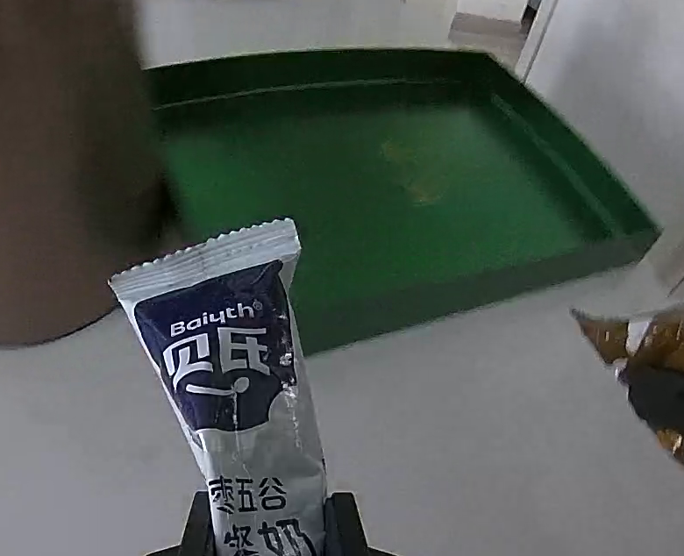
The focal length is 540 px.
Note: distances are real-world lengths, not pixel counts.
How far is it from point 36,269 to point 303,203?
0.15m

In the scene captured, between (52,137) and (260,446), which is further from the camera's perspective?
(52,137)

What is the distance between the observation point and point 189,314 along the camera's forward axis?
119mm

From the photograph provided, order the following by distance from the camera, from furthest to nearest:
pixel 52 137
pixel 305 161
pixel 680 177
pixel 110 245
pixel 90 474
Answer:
pixel 680 177, pixel 305 161, pixel 110 245, pixel 90 474, pixel 52 137

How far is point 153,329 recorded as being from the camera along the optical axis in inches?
4.69

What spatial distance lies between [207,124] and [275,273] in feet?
0.78

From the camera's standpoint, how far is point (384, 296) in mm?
229

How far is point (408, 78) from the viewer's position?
41.0 centimetres

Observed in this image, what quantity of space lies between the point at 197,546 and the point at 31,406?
153 millimetres

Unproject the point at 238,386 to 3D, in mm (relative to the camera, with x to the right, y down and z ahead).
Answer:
(-22, 23, 110)

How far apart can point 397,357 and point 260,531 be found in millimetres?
159

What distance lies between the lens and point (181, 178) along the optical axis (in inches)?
11.57

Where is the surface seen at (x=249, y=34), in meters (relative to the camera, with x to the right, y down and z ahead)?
(-0.073, -0.215, 0.434)

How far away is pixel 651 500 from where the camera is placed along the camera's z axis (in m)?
0.23

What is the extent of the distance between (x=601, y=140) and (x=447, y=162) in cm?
124.5

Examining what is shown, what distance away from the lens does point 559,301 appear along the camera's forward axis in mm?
296

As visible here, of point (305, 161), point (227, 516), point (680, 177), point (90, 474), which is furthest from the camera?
point (680, 177)

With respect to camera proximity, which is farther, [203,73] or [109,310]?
[203,73]

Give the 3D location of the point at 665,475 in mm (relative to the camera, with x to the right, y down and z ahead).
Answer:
(178, 96, 238)

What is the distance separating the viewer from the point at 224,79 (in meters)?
0.34

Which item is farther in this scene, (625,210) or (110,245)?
(625,210)

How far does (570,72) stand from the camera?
140.0 cm
